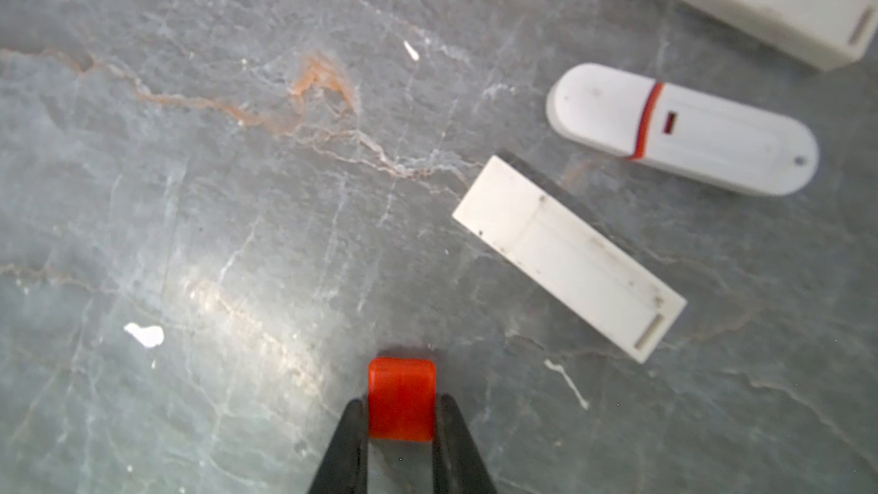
I need the width of the red cap @ (401, 396). Tell me briefly. Best guess: 0.7 in.
